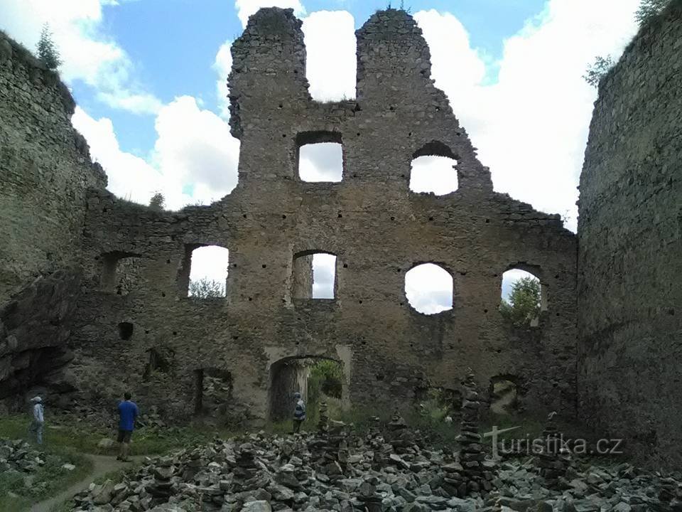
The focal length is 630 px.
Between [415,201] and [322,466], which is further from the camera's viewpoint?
[415,201]

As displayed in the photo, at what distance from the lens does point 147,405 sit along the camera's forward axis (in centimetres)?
1248

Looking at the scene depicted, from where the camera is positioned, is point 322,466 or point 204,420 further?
point 204,420

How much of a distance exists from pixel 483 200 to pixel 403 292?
2.53 m

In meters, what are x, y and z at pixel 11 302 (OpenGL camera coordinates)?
(-5.72, -0.81, -10.95)

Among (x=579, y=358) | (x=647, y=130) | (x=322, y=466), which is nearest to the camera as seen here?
(x=322, y=466)

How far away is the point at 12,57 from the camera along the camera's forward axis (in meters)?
11.5

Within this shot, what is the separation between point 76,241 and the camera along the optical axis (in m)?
13.0

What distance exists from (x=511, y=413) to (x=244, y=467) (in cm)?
695

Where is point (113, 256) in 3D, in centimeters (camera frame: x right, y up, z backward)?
(-488, -1, -1355)

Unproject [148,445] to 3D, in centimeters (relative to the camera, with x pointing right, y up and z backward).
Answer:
(-321, -316, -1055)

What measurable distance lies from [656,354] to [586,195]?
418 centimetres

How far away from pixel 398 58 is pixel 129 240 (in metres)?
7.00

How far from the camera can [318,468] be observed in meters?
7.26

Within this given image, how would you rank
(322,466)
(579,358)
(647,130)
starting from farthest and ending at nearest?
(579,358) → (647,130) → (322,466)

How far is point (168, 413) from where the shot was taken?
12430mm

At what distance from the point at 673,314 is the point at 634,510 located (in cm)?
303

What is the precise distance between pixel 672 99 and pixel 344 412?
7559mm

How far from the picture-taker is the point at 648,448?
8.43 metres

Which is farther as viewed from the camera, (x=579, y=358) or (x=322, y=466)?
(x=579, y=358)

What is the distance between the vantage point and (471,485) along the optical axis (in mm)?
6852

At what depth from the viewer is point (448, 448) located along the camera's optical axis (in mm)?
9898

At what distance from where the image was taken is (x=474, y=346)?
12.2m
